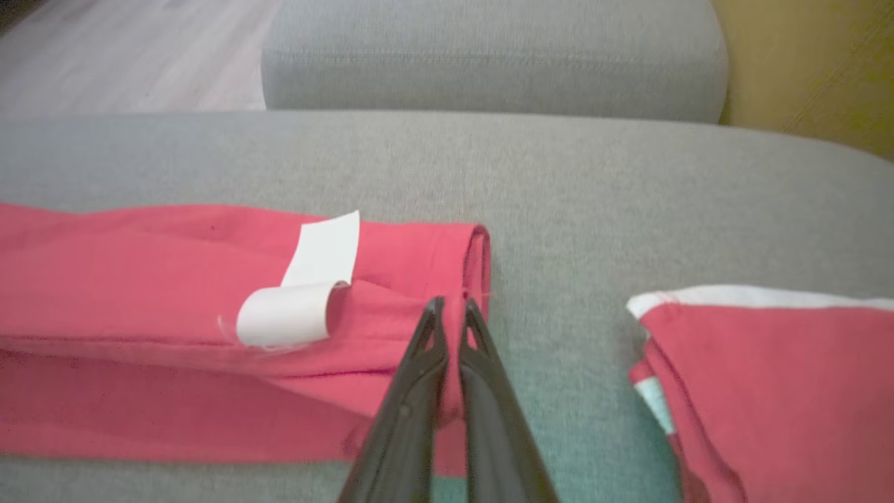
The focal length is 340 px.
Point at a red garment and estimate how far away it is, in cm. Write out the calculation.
Location: (135, 383)
Endpoints: (244, 207), (244, 461)
Apparent size = 461 - 207 = 254 px
Physical size ≈ 11.9 cm
Depth = focal length × physical size / apparent size = 340 × 11.9 / 254 = 15.9 cm
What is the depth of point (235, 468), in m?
0.140
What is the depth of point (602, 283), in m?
0.173
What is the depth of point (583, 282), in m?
0.173
